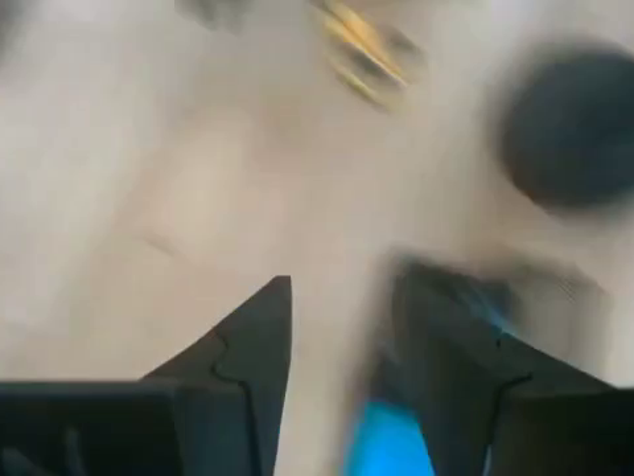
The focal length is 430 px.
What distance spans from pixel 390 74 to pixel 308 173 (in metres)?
0.122

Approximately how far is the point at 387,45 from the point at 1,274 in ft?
1.280

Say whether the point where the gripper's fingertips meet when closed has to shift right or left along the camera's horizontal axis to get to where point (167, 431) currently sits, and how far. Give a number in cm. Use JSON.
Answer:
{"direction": "left", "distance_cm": 1.8}

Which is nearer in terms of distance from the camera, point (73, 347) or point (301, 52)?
point (73, 347)

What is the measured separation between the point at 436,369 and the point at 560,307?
324 millimetres

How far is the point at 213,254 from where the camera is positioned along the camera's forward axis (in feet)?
1.144

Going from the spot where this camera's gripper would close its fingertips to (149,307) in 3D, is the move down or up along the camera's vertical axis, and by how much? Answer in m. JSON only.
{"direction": "down", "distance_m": 0.037}

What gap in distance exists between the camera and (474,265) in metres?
0.356

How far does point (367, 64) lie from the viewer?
39.4cm

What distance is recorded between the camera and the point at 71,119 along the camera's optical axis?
1.212 feet

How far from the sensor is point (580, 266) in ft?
1.178

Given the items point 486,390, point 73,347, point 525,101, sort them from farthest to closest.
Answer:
point 525,101 > point 73,347 > point 486,390

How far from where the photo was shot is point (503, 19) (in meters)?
0.411

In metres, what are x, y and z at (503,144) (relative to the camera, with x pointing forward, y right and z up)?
(0.369, 0.159, 0.079)

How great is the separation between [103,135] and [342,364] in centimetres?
28.2

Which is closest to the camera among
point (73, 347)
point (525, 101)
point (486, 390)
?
point (486, 390)

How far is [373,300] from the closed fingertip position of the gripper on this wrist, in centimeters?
24.2

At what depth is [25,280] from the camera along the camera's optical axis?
33.6cm

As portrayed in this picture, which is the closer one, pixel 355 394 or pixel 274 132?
pixel 355 394

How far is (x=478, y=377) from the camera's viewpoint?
0.066 m

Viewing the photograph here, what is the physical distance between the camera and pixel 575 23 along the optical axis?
41.2 cm

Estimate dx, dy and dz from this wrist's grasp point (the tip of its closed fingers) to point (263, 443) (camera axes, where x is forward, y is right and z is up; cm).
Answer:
(-3.2, -1.6, -1.9)

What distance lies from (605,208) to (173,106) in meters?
0.369

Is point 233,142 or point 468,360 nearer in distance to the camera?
point 468,360

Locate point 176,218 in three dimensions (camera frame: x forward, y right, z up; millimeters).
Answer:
(354, -118, 16)

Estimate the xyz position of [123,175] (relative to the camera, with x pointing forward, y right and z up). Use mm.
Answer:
(360, -167, 54)

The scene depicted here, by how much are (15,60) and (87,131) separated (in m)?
0.105
